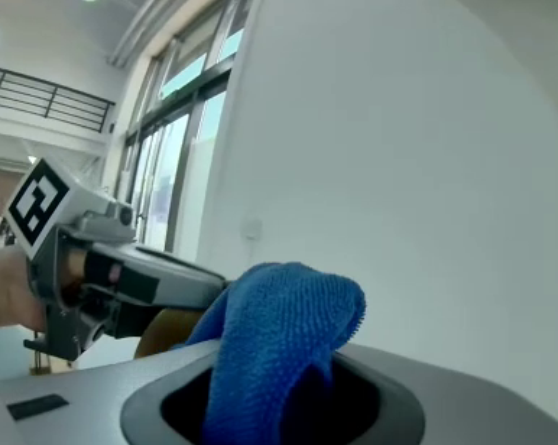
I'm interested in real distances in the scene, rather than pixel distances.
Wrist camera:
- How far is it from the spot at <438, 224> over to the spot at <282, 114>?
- 743 millimeters
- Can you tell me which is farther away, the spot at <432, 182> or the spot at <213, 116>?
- the spot at <213, 116>
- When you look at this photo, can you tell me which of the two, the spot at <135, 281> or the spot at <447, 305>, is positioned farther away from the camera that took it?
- the spot at <447, 305>
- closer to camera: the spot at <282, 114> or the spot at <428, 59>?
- the spot at <428, 59>
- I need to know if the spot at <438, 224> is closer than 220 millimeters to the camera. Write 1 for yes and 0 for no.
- 0
